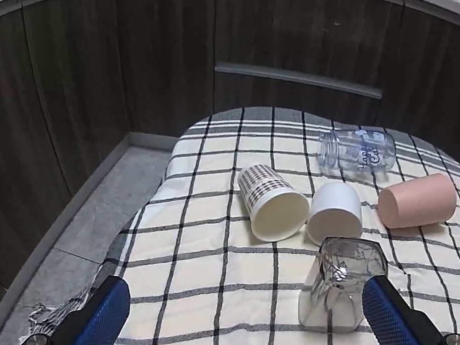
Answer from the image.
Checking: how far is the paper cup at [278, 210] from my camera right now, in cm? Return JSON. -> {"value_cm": 35.1}
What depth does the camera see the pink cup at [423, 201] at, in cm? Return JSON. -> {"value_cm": 36.7}
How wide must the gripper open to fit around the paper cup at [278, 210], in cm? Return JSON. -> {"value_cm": 6.2}
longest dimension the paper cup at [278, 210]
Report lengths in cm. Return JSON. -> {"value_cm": 9.7}
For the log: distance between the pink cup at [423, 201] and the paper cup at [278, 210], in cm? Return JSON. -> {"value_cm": 20.4}
